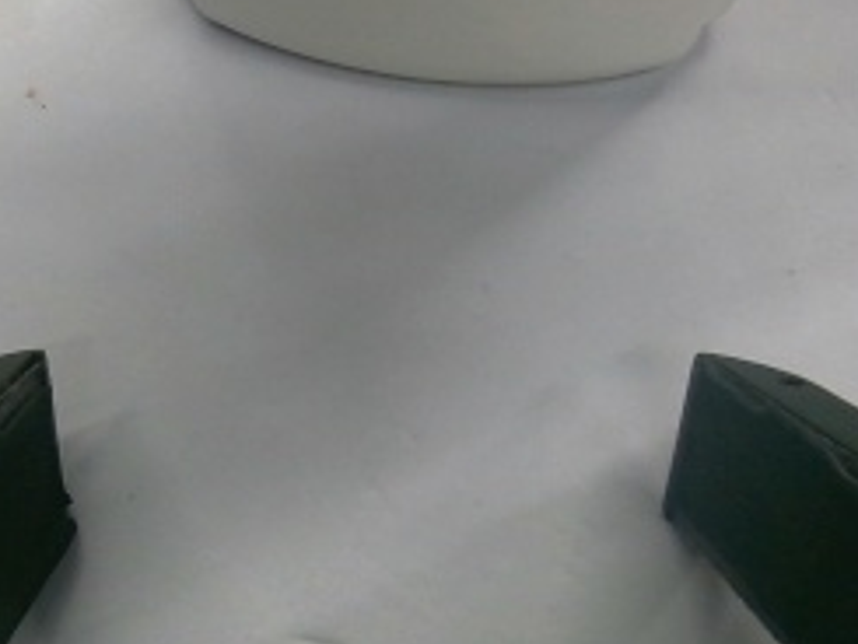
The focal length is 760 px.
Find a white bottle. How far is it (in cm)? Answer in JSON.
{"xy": [457, 33], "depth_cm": 12.9}
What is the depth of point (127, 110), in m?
0.130
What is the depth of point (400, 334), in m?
0.113
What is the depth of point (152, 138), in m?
0.128
